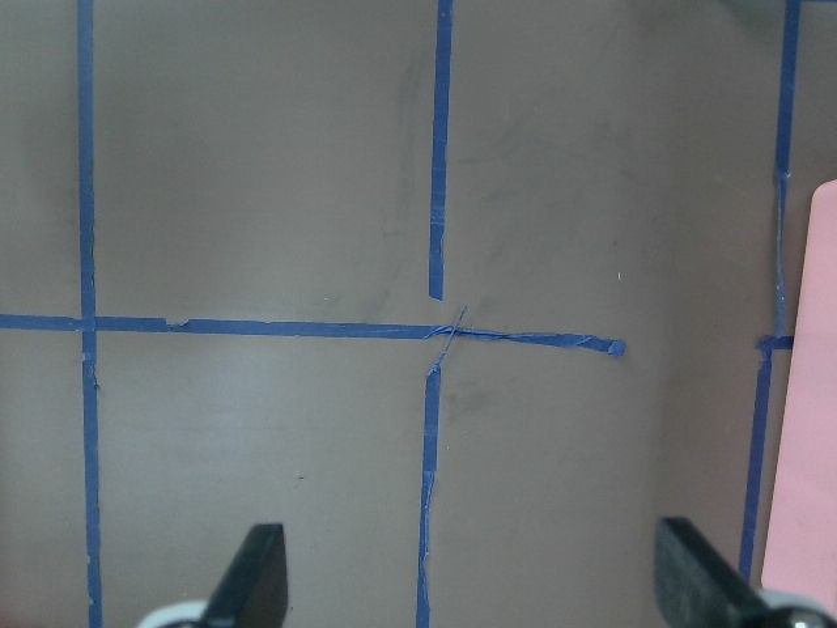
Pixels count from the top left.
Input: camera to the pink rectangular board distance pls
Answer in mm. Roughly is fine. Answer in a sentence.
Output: The pink rectangular board sits about 397 mm away.
